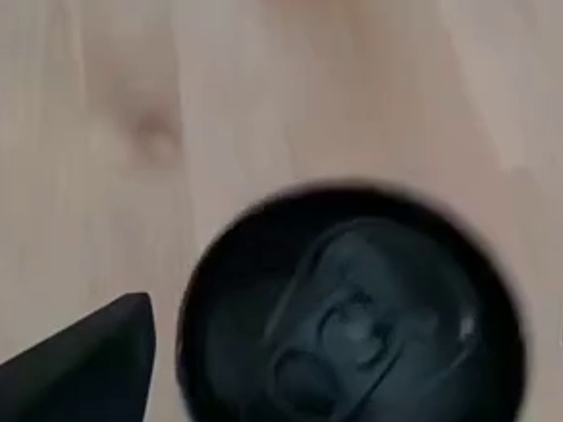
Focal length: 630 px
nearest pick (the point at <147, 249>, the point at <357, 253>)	the point at <357, 253>
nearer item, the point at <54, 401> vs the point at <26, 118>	the point at <54, 401>
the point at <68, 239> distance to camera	10.7 inches
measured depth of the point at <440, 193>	11.1 inches
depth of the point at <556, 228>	10.8 inches
